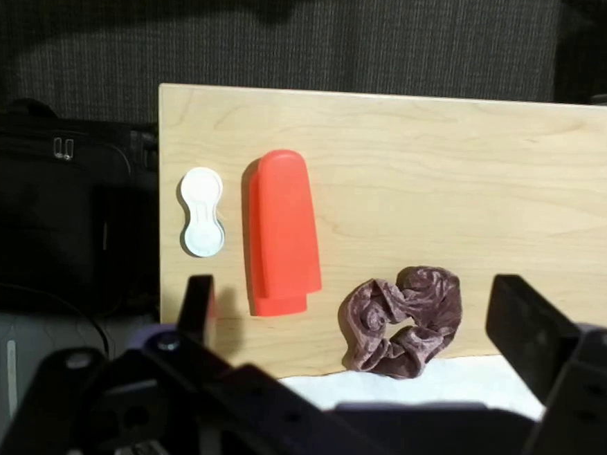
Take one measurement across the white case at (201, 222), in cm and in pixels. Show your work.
Actual span: about 6.8 cm
Endpoints: (200, 166), (202, 257)
Apparent span = sqrt((202 - 200)^2 + (257 - 166)^2) = 91 px
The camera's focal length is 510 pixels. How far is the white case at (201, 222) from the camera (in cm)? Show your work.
Distance = focal length * actual span / apparent span = 510 * 6.8 / 91 = 38.1 cm
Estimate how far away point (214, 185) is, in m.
0.375
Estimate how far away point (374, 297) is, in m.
0.407
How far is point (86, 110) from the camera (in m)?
1.139
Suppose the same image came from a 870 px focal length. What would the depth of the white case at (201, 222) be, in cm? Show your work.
Distance = focal length * actual span / apparent span = 870 * 6.8 / 91 = 65.0 cm
